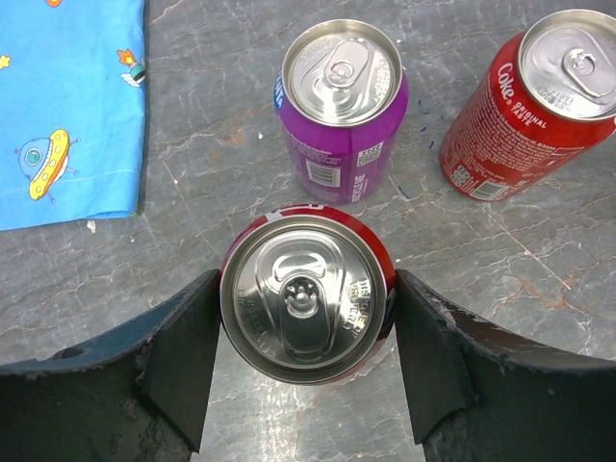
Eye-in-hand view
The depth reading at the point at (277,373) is 12 cm.
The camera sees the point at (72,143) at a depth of 28 cm.
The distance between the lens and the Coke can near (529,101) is 16 cm.
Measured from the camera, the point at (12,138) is 29 cm away.
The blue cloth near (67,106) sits 29 cm from the camera.
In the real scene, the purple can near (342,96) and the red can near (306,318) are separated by 10 cm, point to point.
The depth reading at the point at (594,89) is 16 cm.
